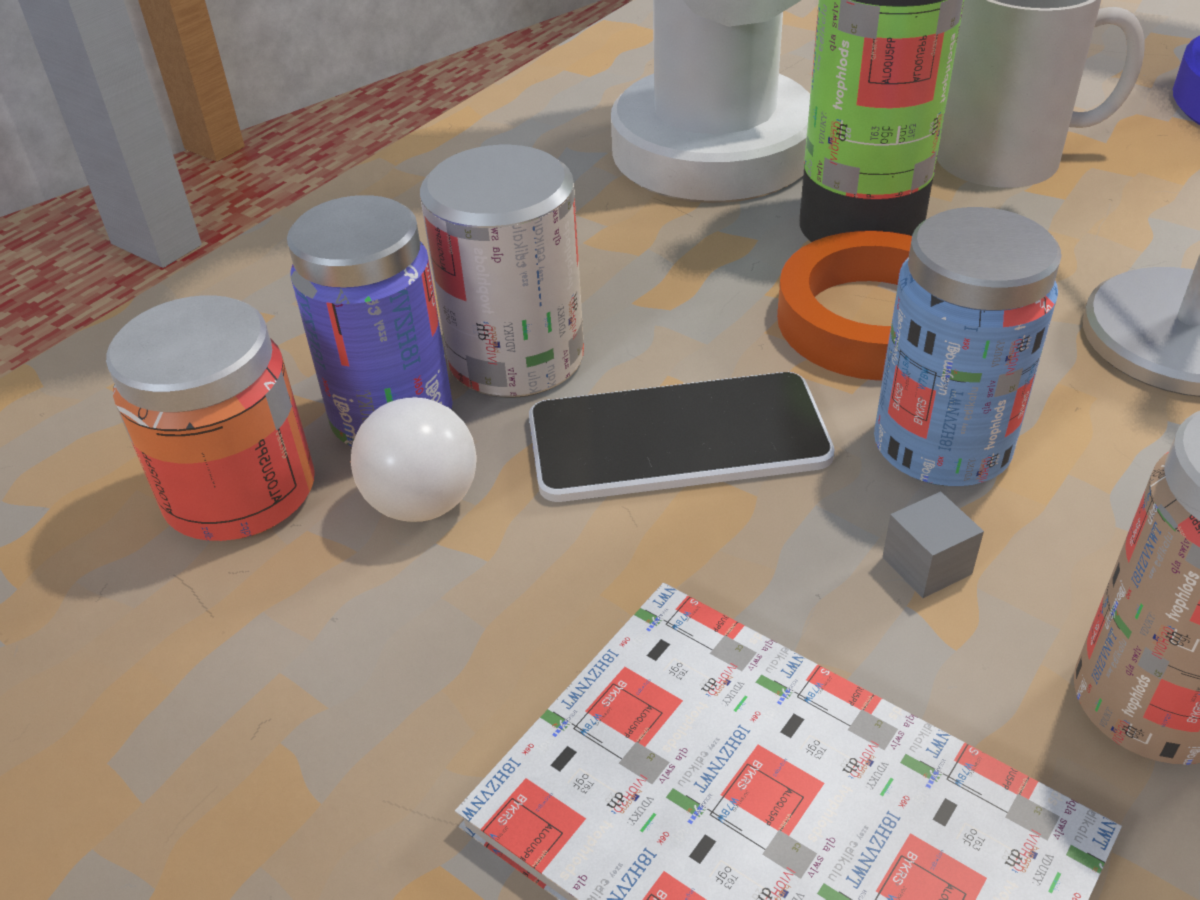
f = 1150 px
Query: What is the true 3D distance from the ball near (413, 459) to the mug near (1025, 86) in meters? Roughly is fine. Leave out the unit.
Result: 0.45
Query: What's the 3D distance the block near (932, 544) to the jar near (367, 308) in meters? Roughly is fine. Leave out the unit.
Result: 0.26
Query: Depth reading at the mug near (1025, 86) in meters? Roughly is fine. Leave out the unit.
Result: 0.69
